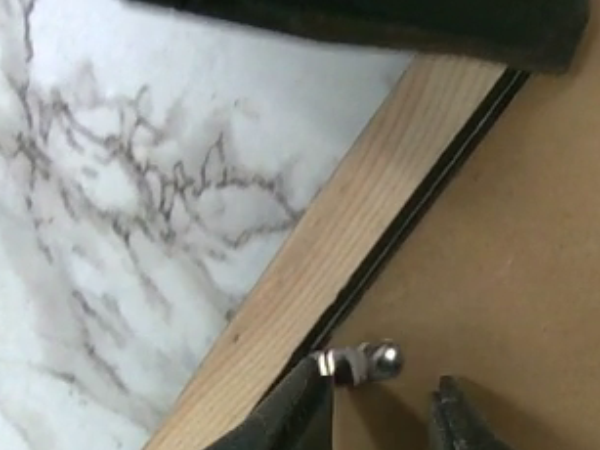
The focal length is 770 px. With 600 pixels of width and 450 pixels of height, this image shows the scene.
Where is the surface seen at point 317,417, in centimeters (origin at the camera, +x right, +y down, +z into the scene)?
(0.3, 3.3, 12.8)

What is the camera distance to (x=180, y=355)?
19.2cm

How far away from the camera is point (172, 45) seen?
7.55 inches

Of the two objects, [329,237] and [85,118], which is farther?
[85,118]

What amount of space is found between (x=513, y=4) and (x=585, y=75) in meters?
0.03

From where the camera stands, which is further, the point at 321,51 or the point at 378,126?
the point at 321,51

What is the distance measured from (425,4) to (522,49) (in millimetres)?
23

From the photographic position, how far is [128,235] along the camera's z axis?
0.20m

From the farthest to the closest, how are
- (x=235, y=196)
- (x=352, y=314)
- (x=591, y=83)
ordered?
1. (x=235, y=196)
2. (x=352, y=314)
3. (x=591, y=83)

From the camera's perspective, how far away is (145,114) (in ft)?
0.64

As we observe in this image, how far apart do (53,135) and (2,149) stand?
1.8 cm

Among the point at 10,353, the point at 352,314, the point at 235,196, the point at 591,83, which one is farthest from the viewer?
the point at 10,353

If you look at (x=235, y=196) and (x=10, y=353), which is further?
(x=10, y=353)

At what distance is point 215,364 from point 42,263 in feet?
0.23

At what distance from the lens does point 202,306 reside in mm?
189

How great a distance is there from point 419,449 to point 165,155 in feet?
0.30

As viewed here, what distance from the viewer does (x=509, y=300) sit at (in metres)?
0.14

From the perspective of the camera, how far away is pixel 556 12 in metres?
0.12

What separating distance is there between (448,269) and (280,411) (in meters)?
0.05

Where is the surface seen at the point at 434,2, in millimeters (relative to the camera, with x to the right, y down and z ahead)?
(19, -30, 106)

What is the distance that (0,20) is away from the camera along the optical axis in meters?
0.22

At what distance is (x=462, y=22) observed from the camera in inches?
4.35

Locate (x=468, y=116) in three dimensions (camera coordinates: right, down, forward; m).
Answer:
(0.031, -0.020, 0.138)
